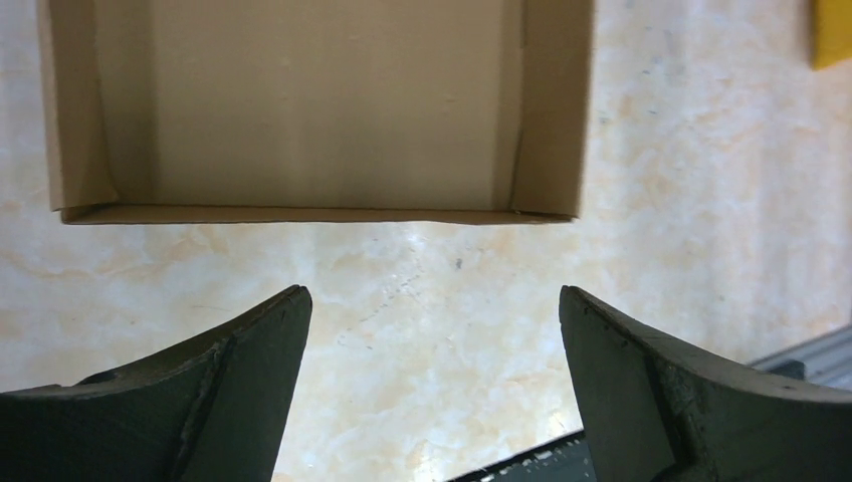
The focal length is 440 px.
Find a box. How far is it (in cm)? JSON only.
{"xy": [249, 110], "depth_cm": 24.0}
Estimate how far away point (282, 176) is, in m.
0.251
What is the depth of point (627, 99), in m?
0.360
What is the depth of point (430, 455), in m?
0.316
